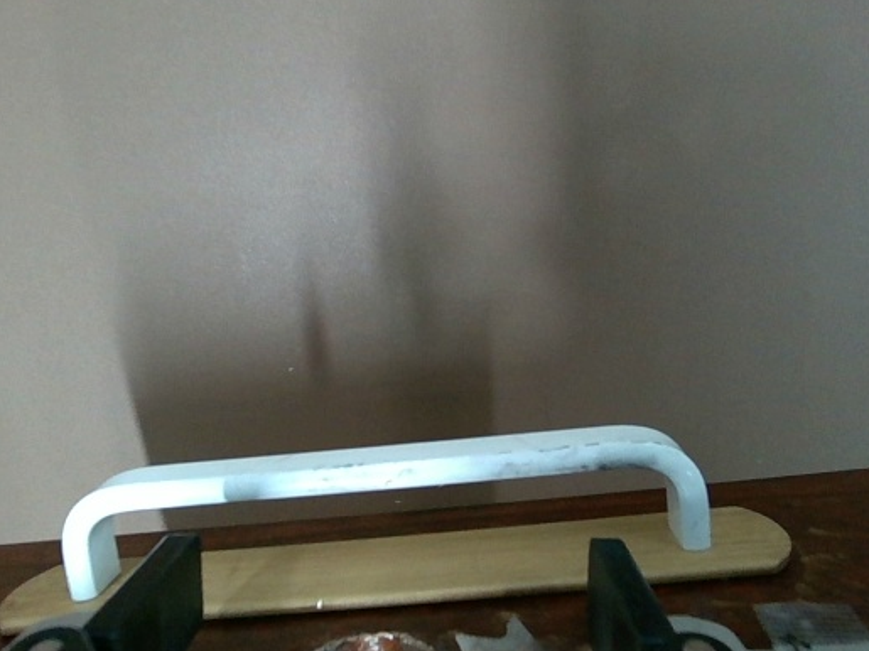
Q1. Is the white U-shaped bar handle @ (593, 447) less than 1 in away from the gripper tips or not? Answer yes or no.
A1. No

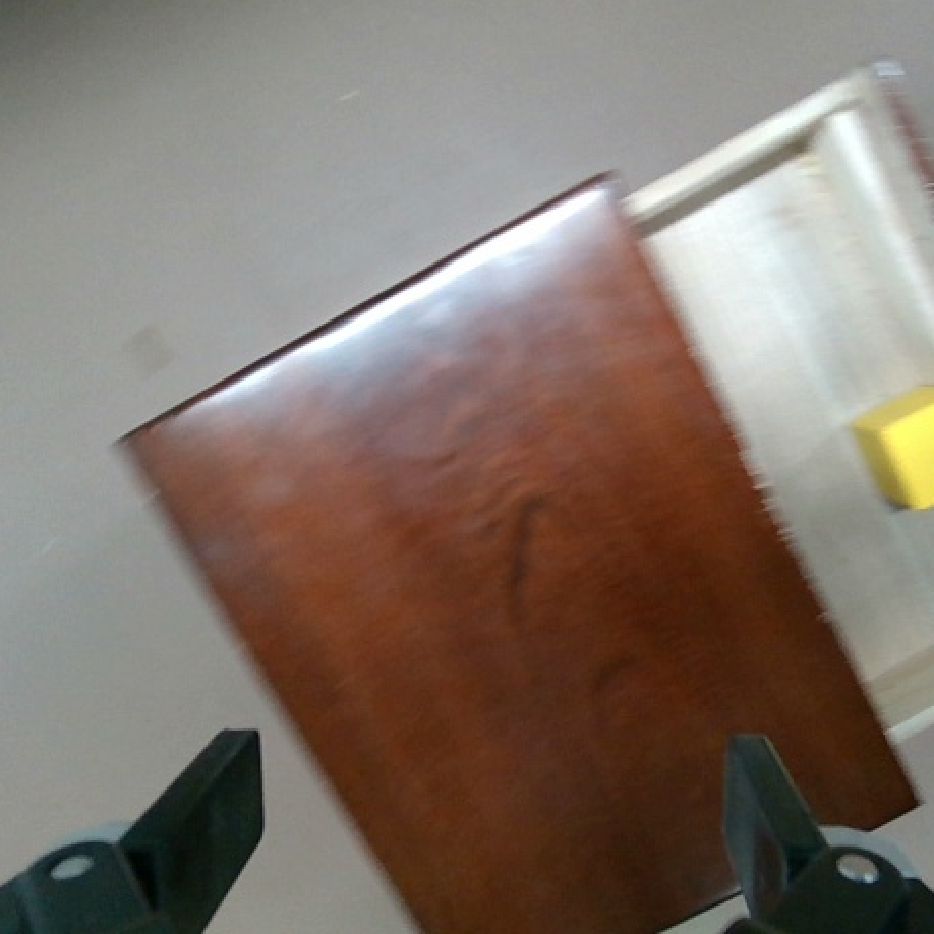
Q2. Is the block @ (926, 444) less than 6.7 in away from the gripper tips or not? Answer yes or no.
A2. No

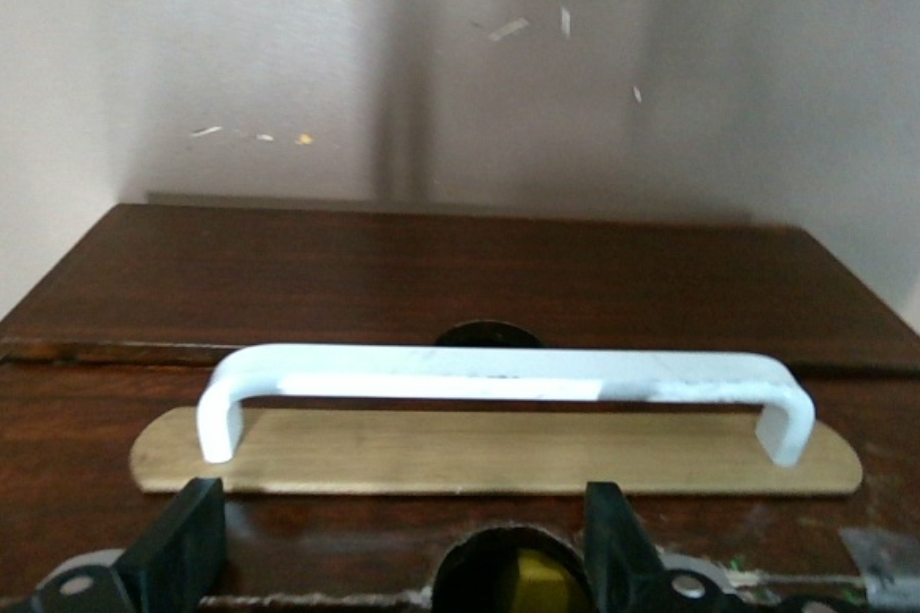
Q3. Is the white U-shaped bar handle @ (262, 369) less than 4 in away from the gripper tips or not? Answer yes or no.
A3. Yes

